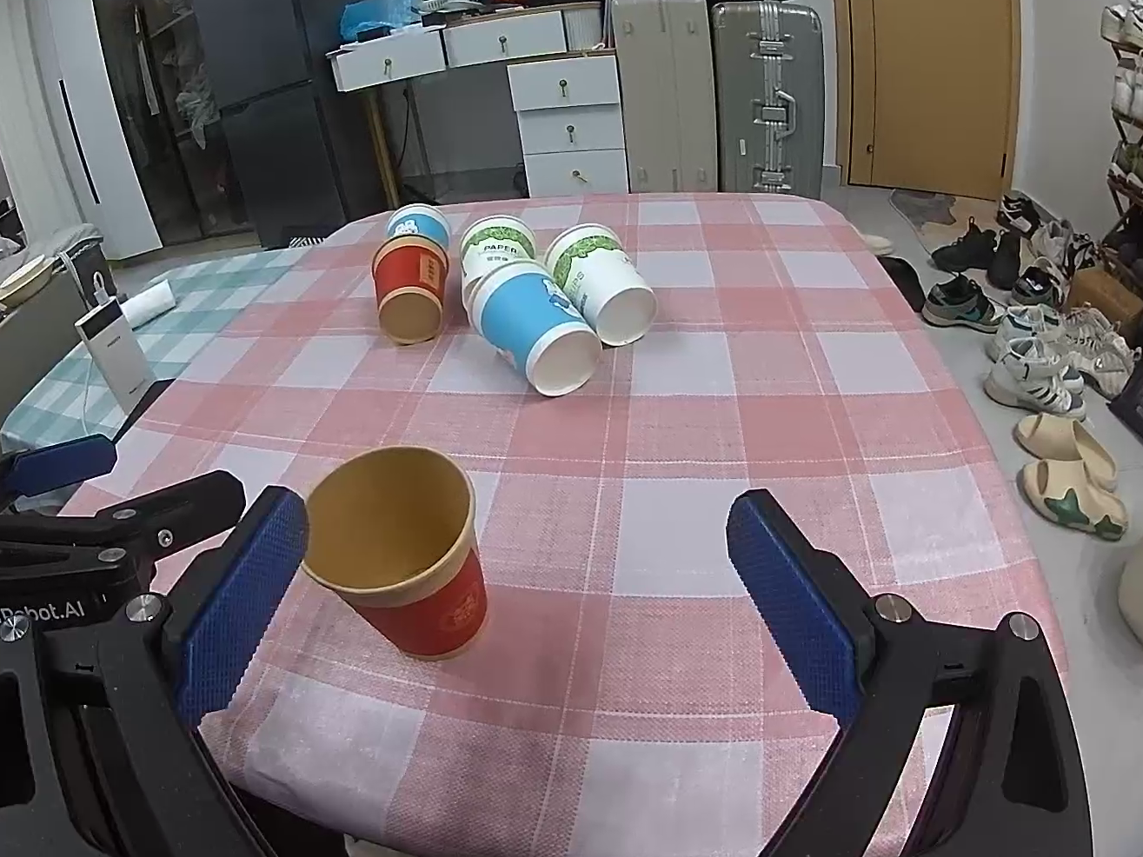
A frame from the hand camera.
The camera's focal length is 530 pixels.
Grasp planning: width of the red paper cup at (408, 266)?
2in.

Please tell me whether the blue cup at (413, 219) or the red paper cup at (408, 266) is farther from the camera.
The blue cup.

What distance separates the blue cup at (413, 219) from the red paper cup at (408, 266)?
4in.

